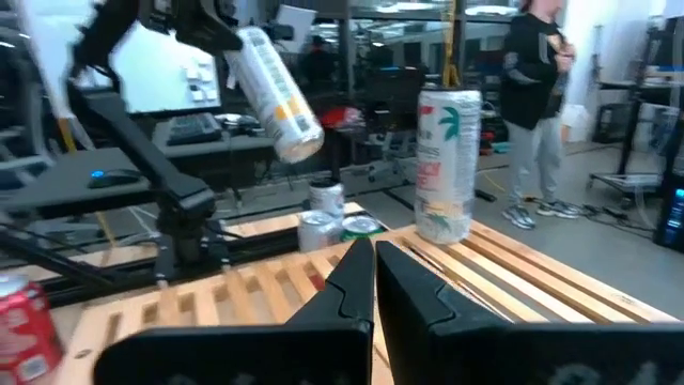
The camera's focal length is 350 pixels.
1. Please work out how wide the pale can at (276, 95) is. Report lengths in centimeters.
5.8
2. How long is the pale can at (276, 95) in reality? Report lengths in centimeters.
17.2
